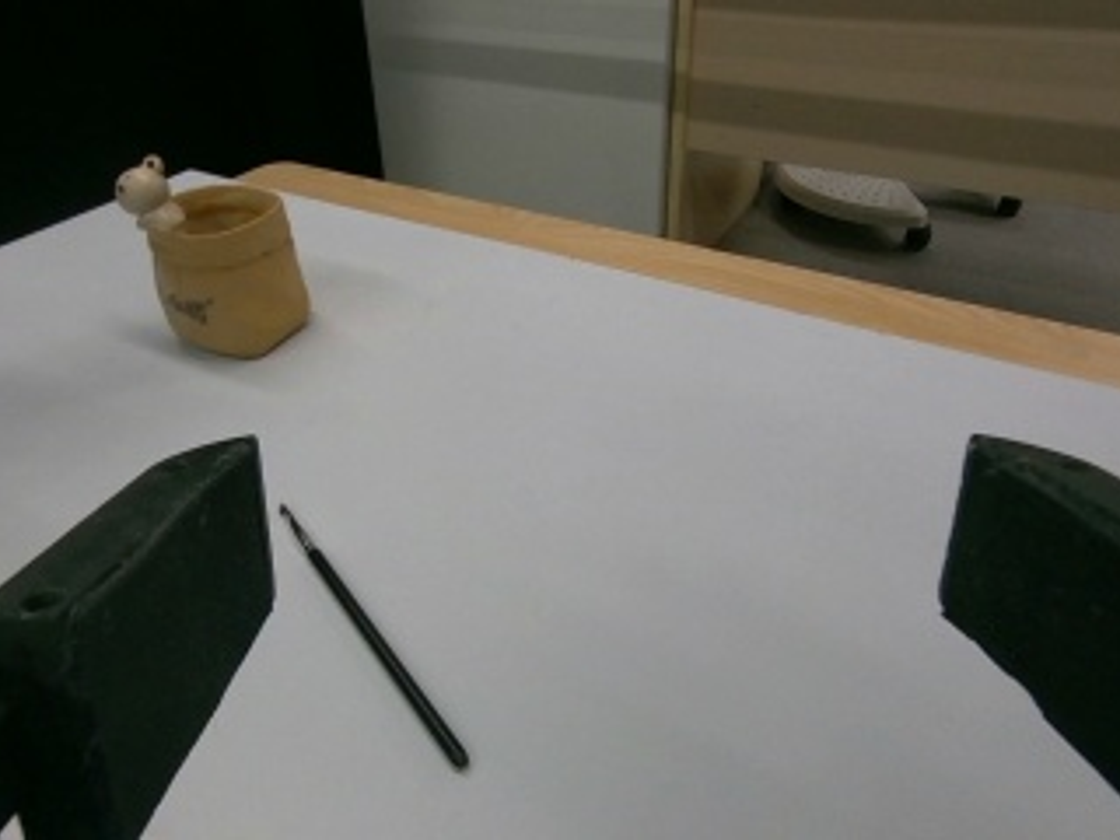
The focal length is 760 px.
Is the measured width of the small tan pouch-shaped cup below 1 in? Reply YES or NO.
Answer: NO
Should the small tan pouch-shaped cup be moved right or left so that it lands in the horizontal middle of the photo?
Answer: right
